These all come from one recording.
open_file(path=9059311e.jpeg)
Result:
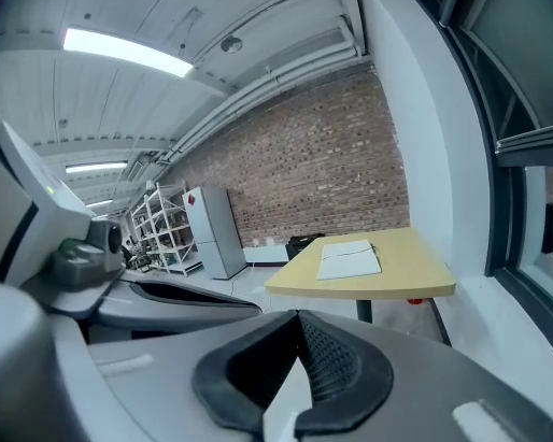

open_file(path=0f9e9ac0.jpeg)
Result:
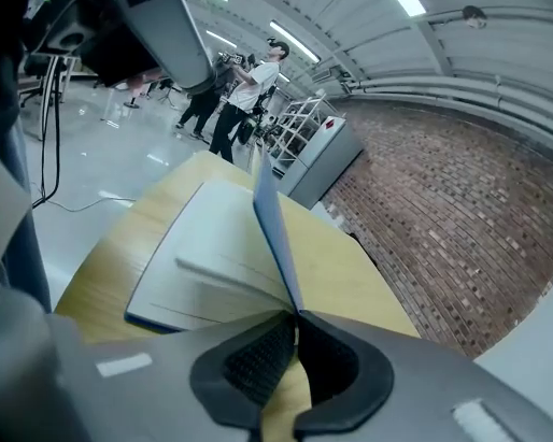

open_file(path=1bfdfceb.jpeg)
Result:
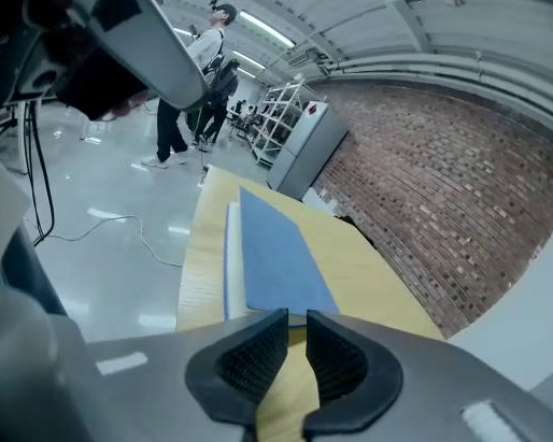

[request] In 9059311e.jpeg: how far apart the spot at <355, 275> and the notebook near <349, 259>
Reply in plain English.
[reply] Around 0.55 metres.
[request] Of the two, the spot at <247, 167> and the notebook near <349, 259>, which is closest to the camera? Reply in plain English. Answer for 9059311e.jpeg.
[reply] The notebook near <349, 259>, it seems.
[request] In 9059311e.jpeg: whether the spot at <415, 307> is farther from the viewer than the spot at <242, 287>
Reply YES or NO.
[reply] NO.
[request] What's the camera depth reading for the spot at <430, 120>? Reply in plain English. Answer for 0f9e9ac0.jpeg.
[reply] 6.06 metres.
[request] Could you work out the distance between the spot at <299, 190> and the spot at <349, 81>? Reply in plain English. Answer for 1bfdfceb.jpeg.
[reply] Approximately 11.13 metres.
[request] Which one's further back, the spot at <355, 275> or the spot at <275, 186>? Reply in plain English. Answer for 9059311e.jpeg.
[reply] The spot at <275, 186> lies farther out.
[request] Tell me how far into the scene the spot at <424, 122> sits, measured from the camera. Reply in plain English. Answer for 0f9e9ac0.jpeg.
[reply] Maybe 6.41 metres.
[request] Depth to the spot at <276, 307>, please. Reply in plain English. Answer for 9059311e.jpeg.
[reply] Approximately 6.94 metres.
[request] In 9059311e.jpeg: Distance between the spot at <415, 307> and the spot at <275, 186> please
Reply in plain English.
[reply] It comes to 9.76 metres.
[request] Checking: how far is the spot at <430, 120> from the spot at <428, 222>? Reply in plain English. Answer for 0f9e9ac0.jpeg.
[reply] Roughly 6.57 metres.
